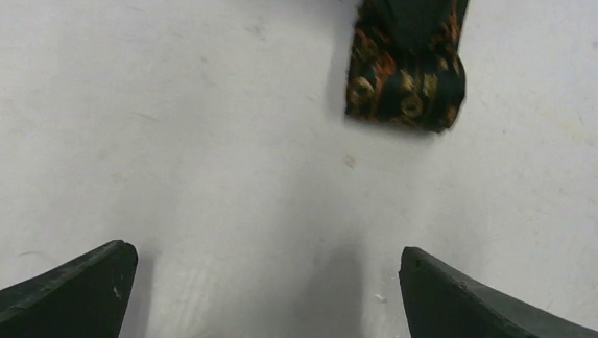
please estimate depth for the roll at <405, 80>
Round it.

18 cm

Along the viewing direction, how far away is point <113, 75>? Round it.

19 cm

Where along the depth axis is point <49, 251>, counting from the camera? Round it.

16 cm

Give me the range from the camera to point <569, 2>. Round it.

24 cm

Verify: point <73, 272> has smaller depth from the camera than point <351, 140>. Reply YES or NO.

YES

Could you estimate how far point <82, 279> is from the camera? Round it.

11 cm

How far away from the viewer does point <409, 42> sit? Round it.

18 cm

